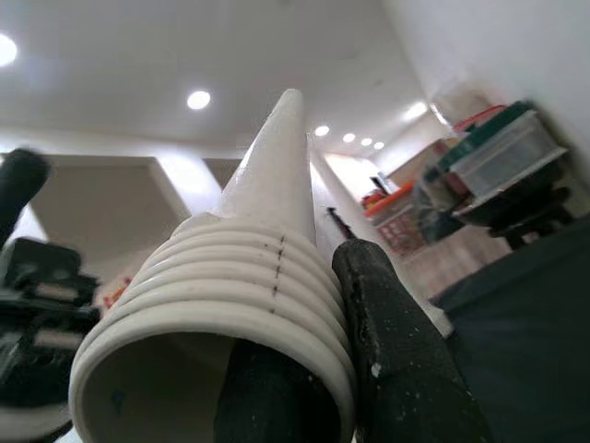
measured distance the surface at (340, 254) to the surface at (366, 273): 14 mm
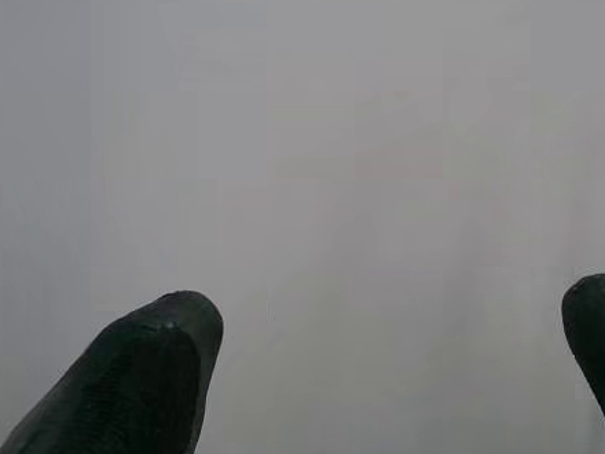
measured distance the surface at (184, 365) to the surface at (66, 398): 17 mm
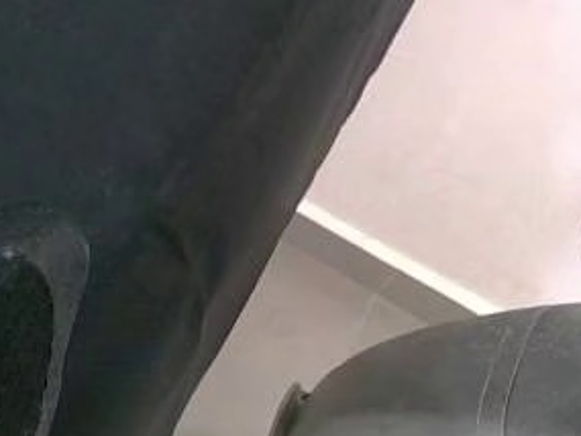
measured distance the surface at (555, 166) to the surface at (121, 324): 727 mm
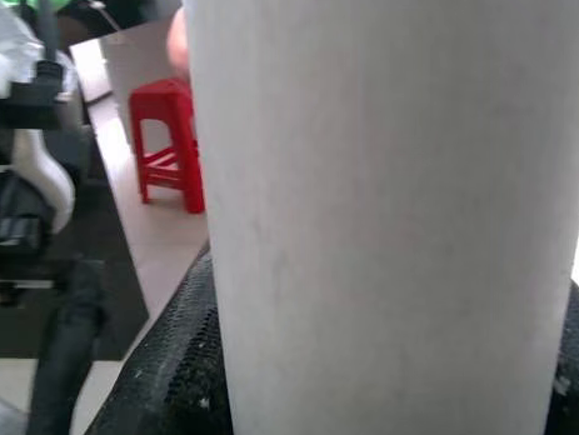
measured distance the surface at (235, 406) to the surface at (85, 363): 144 mm
